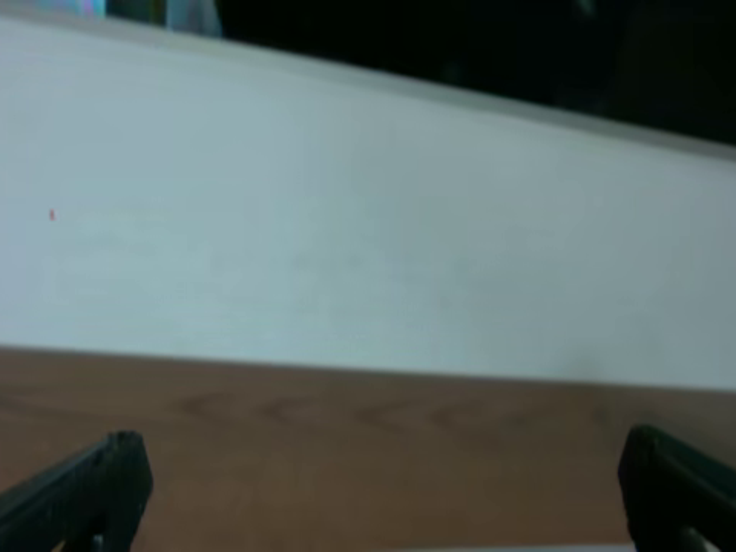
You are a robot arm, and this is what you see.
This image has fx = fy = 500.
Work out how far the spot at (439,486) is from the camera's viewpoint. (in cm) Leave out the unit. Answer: 50.0
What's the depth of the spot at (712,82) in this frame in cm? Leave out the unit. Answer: 76.0
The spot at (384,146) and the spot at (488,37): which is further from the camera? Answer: spot at (488,37)
